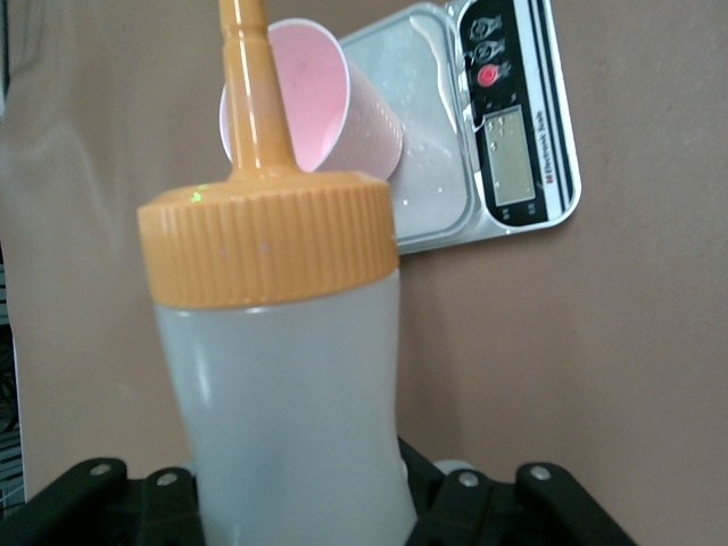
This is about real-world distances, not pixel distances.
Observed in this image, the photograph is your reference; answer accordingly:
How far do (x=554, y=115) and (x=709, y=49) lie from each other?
0.079 m

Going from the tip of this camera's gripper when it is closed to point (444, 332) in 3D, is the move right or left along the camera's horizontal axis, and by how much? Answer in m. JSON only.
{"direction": "right", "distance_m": 0.062}

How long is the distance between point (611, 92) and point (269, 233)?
0.251 meters

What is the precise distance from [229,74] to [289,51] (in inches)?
5.86

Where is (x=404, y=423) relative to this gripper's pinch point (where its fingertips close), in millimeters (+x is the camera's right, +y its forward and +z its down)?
(37, 141, 43)

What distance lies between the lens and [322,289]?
0.075 m

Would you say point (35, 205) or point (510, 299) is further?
point (35, 205)

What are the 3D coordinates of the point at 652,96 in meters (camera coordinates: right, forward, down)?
(0.154, 0.236, -0.097)

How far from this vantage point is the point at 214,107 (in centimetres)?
39.0

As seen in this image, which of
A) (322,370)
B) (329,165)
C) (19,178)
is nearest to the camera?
(322,370)

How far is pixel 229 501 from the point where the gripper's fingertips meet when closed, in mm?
80

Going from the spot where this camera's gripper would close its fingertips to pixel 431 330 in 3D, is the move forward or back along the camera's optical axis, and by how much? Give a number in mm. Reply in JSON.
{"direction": "forward", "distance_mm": 131}

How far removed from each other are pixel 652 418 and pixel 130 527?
0.250m

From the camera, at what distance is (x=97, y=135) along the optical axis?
1.551 ft

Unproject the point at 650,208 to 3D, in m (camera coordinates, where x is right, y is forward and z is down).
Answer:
(0.153, 0.236, -0.036)

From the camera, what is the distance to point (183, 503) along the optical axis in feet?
0.314

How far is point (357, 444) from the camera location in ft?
0.287

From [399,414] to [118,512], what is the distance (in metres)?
0.227

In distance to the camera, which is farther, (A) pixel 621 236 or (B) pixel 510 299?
(B) pixel 510 299

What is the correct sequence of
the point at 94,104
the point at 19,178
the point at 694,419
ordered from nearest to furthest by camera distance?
1. the point at 694,419
2. the point at 94,104
3. the point at 19,178

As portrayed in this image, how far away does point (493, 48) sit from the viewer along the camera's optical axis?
255mm

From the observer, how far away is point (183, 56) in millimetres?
408

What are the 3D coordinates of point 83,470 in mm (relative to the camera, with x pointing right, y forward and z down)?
(-65, 99, 44)

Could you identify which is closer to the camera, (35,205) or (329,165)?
(329,165)

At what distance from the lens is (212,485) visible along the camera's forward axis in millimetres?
89

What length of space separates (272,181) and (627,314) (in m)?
0.233

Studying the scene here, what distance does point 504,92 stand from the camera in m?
0.252
